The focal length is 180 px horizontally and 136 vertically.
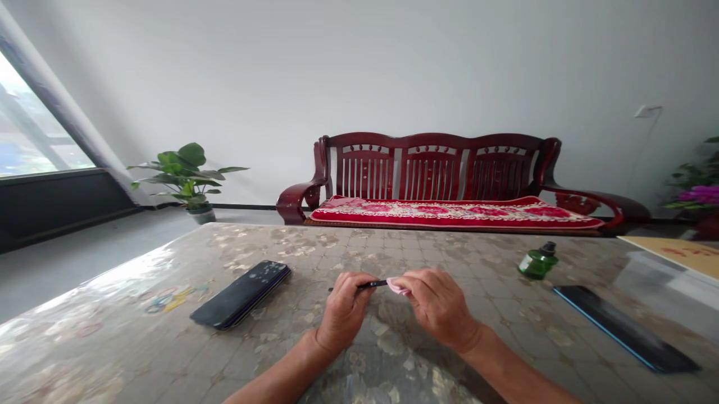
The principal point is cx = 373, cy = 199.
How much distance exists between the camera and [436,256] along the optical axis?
514 millimetres

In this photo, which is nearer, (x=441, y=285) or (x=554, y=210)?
(x=441, y=285)

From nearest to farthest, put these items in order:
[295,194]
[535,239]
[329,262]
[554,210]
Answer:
[329,262] → [535,239] → [295,194] → [554,210]

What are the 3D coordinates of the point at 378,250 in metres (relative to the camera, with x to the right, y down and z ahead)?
(0.016, 0.206, 0.534)

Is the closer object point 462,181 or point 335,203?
point 335,203

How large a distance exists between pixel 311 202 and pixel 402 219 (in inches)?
25.70

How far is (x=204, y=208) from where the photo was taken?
5.249 ft

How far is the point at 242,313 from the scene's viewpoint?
326mm

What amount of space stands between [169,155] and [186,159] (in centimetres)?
12.8

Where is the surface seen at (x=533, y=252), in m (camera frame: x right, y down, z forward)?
(0.388, 0.171, 0.428)

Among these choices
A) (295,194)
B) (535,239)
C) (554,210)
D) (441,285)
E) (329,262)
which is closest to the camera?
(441,285)

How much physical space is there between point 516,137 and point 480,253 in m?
1.309

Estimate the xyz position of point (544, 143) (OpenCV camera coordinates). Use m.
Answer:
(1.209, -0.527, 1.250)

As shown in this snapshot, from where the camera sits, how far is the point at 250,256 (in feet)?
1.675

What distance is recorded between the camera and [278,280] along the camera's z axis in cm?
40.3

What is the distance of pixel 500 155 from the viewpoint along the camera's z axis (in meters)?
1.306

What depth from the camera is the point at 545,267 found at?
0.425m

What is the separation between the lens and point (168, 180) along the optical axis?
1.379 meters

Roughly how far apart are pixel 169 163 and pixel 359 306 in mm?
1829

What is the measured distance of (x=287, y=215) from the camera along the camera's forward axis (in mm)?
945

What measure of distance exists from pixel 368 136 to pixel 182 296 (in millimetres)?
1372

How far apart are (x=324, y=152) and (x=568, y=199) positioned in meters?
1.691
